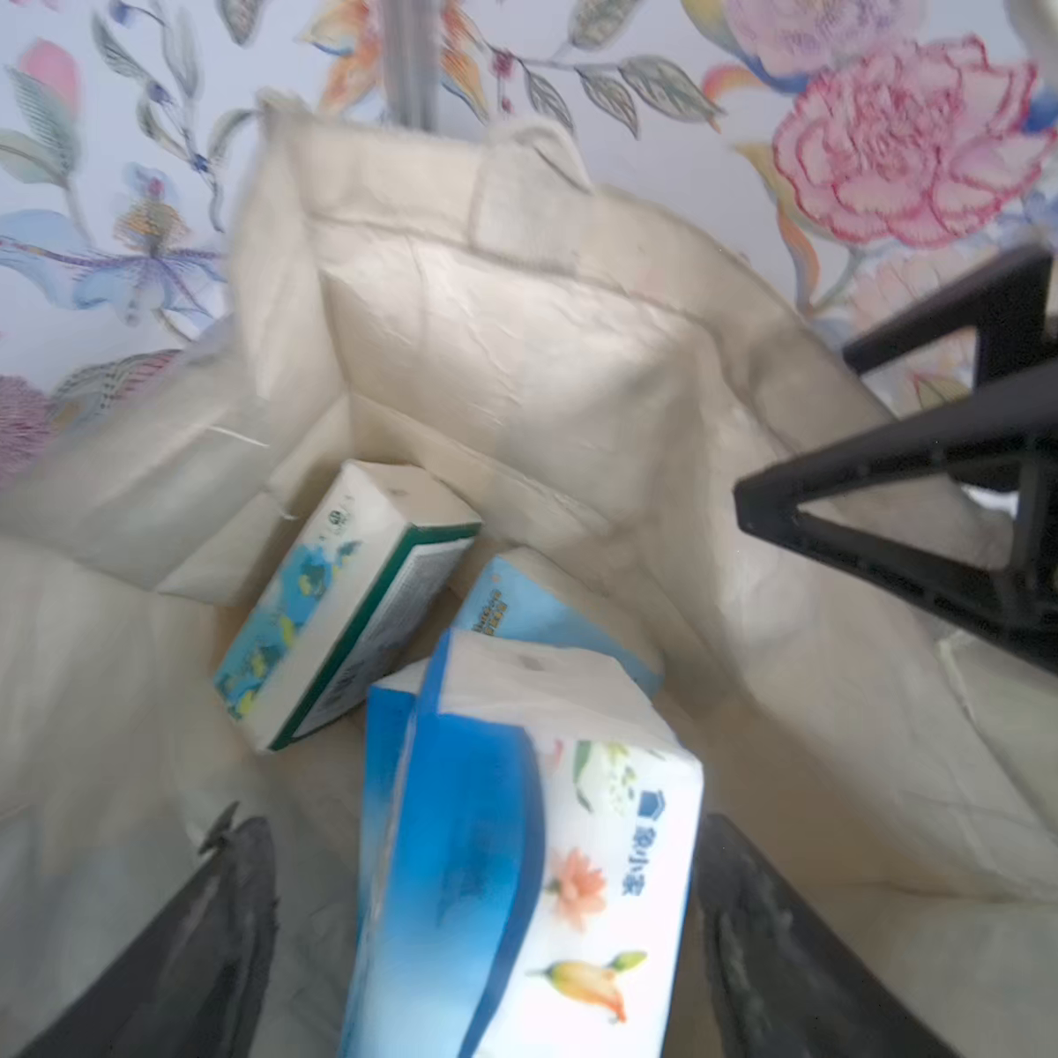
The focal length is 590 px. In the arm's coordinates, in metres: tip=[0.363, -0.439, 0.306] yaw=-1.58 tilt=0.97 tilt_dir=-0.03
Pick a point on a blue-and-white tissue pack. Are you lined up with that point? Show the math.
Blue-and-white tissue pack: pixel (520, 869)
Where the gripper would land if lowered straight down: (483, 854)
Offset right in the picture ≈ 0.007 m
Offset up in the picture ≈ -0.002 m
Picture right, in the arm's axes = (cos(yaw), sin(yaw)) = (cos(-1.58), sin(-1.58)) = (-0.009, -1.000)
Picture up, in the arm's axes = (-sin(yaw), cos(yaw)) = (1.000, -0.009)
Move = offset right * picture right + offset up * picture up = 0.007 * (-0.009, -1.000) + (-0.002) * (1.000, -0.009) = (-0.002, -0.007) m
Goal = tip + move = (0.363, -0.439) + (-0.002, -0.007) = (0.361, -0.446) m
Length of the move = sqrt((-0.002)^2 + (-0.007)^2) = 0.007 m
Lined up (within 0.02 m)? 0.007 < 0.02, so yes
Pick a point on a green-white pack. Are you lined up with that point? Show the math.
Green-white pack: pixel (346, 595)
Where the gripper would land if lowered straight down: (483, 854)
Offset right in the picture ≈ -0.063 m
Offset up in the picture ≈ 0.102 m
Picture right, in the arm's axes = (cos(yaw), sin(yaw)) = (cos(-1.58), sin(-1.58)) = (-0.009, -1.000)
Picture up, in the arm's axes = (-sin(yaw), cos(yaw)) = (1.000, -0.009)
Move = offset right * picture right + offset up * picture up = -0.063 * (-0.009, -1.000) + 0.102 * (1.000, -0.009) = (0.103, 0.062) m
Goal = tip + move = (0.363, -0.439) + (0.103, 0.062) = (0.466, -0.377) m
Length of the move = sqrt(0.103^2 + 0.062^2) = 0.120 m
Lined up (within 0.02 m)? 0.120 >= 0.02, so no
